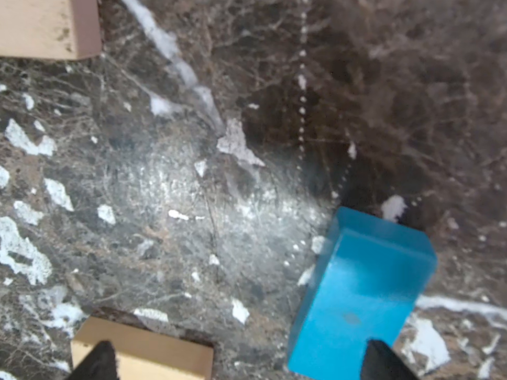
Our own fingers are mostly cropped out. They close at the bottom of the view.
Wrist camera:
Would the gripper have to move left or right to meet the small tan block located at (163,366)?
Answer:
left
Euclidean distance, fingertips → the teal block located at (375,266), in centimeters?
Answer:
approx. 4.8 cm
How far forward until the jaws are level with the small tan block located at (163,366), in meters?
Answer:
approx. 0.031 m
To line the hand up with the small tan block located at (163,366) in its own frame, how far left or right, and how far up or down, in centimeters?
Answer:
3.1 cm to the left; 4.6 cm down
